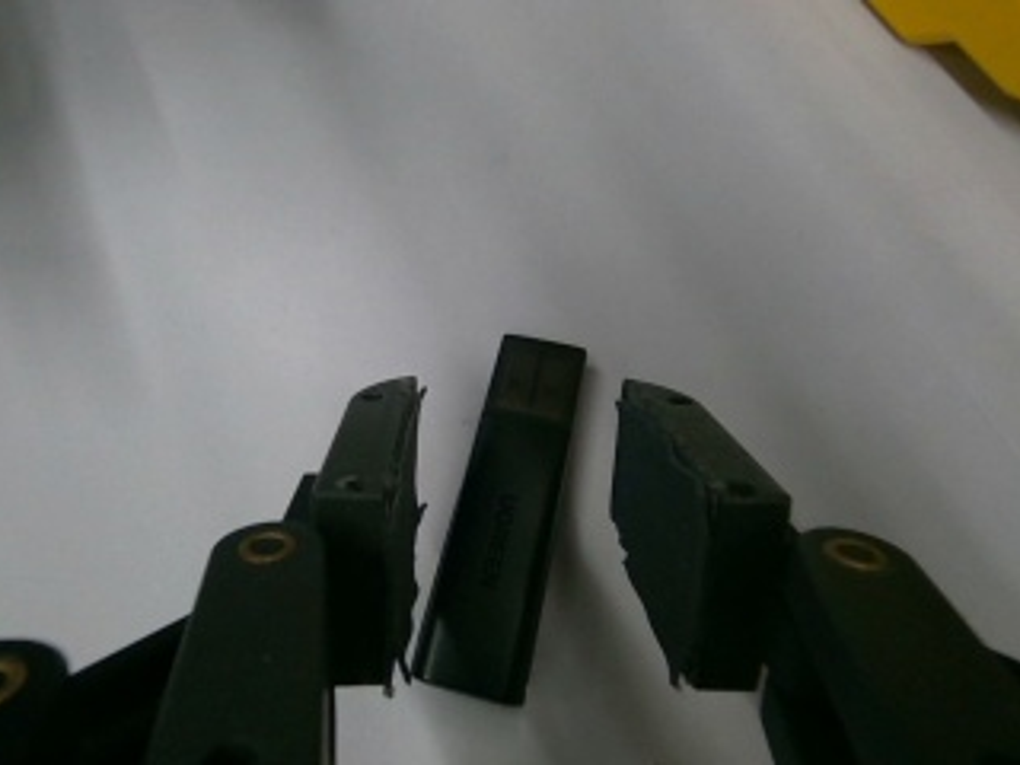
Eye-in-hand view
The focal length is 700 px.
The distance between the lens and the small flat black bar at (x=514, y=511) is 10.1 cm.
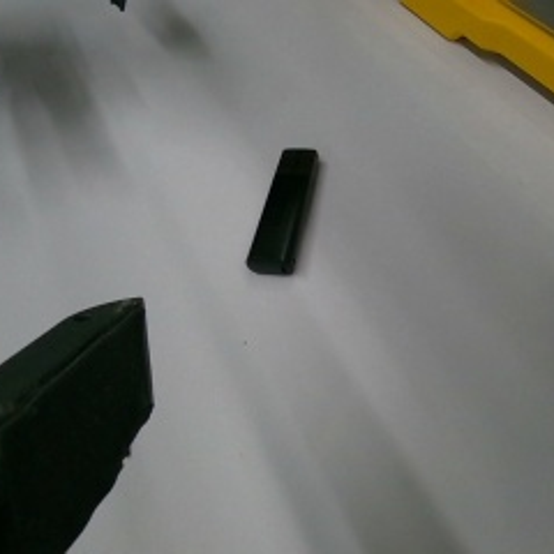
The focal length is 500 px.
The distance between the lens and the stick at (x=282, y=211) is 20.2 cm.
